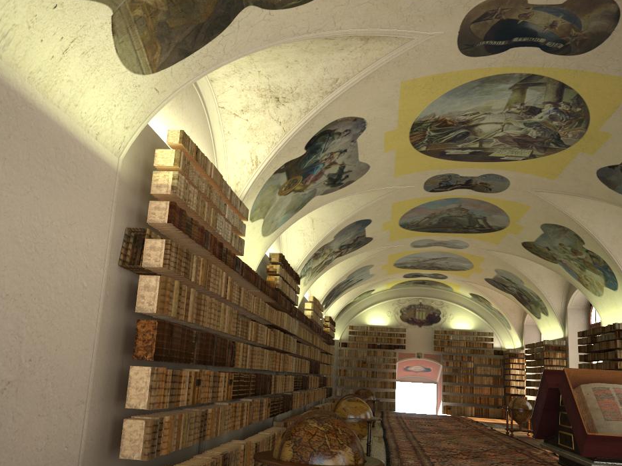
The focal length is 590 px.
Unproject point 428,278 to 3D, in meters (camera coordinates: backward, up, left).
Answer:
(-33.25, -2.56, -6.62)

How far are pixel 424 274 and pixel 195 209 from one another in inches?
995

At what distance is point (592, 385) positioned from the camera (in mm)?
5283

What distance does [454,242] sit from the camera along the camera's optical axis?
24.4 m

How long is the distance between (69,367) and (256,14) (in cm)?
482

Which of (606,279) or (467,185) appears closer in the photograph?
(467,185)

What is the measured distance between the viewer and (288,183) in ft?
42.9

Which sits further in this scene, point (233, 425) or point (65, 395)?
point (233, 425)

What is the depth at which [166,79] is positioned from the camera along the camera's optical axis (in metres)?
7.29

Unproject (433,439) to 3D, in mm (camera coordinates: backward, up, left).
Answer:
(-18453, -6497, -3849)

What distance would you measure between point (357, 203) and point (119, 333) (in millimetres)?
11359

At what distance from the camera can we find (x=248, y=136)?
11268 mm

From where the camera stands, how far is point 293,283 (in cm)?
1746

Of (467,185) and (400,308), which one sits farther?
(400,308)

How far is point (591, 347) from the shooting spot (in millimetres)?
19601

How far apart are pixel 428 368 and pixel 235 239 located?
28.2m

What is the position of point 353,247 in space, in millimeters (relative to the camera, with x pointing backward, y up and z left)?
(-22404, -533, -1619)

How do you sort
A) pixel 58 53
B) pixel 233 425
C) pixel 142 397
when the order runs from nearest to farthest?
pixel 58 53 < pixel 142 397 < pixel 233 425

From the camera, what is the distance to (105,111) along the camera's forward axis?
6.56 meters

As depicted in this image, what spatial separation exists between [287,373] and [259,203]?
968cm

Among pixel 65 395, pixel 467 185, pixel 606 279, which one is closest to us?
pixel 65 395

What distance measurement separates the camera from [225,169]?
11619 millimetres

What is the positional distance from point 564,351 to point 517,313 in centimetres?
767
